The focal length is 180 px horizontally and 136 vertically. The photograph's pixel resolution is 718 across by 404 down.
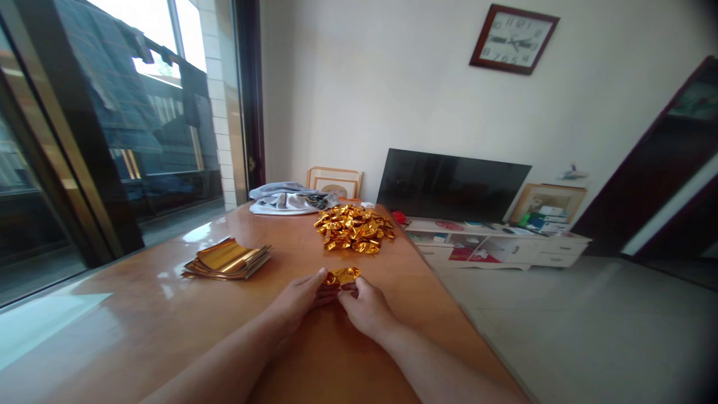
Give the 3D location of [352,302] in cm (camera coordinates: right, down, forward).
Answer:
(-1.1, 22.9, 30.4)

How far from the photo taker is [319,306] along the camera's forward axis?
34.9 centimetres

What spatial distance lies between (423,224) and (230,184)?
1.659 m

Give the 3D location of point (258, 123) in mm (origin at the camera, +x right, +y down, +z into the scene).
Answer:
(-691, -716, 1287)

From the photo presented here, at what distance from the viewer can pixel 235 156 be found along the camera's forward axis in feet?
4.387

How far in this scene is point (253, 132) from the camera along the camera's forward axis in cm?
128.2

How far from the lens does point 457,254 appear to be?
1.728m

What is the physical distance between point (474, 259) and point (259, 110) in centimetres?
245.3

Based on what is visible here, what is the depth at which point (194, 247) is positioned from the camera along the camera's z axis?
0.603 m

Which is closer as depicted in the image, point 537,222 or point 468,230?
point 468,230

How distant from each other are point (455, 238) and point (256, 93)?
235.5 centimetres

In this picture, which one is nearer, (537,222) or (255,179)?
(255,179)

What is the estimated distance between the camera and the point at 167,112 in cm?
337.6

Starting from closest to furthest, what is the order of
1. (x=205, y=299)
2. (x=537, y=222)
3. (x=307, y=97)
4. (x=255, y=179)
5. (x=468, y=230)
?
(x=205, y=299) < (x=307, y=97) < (x=255, y=179) < (x=468, y=230) < (x=537, y=222)

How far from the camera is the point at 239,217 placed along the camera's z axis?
1521 millimetres

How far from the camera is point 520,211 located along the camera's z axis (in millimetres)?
1986

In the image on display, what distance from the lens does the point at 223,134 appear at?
128.9 centimetres

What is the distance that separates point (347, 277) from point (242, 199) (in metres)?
1.447

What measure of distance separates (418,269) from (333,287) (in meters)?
0.251

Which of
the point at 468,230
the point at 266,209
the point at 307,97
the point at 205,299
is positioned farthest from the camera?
the point at 468,230

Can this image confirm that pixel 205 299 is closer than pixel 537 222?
Yes

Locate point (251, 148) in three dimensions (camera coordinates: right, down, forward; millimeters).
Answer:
(-758, -493, 1312)

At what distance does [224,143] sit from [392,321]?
166.9 centimetres
